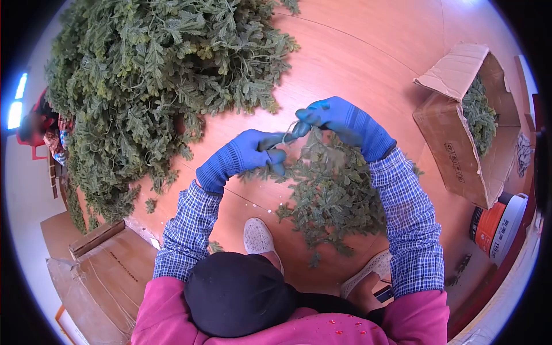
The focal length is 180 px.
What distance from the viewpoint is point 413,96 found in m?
0.37

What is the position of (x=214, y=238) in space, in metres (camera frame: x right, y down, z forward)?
(-0.234, 0.240, 0.592)

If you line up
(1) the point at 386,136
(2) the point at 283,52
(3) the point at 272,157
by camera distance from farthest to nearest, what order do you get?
(2) the point at 283,52 → (3) the point at 272,157 → (1) the point at 386,136

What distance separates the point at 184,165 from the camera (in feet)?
1.85

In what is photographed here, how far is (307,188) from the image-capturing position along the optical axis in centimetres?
46.1

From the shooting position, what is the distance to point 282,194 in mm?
507

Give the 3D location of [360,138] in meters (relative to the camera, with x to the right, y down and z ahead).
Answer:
(0.126, -0.053, 0.247)

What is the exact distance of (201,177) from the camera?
10.45 inches

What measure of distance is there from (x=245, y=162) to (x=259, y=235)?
1.020ft

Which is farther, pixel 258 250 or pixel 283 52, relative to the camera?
pixel 258 250

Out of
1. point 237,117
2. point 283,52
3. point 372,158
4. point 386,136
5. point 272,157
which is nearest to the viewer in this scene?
point 386,136

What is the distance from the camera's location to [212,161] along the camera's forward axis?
0.27m

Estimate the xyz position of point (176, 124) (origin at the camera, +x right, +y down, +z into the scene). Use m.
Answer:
(-0.333, -0.160, 0.497)

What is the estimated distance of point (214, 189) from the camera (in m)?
0.28

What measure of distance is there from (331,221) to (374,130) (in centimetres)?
30.2

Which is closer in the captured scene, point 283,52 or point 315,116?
point 315,116

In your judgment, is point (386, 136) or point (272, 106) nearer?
point (386, 136)

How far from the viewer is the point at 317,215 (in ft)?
1.50

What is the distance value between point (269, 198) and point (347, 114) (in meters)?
0.34

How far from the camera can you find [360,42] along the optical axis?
38.3 cm

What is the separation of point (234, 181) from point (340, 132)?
37.5 cm

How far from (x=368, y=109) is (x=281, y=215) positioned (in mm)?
397

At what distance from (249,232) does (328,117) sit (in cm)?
40.9
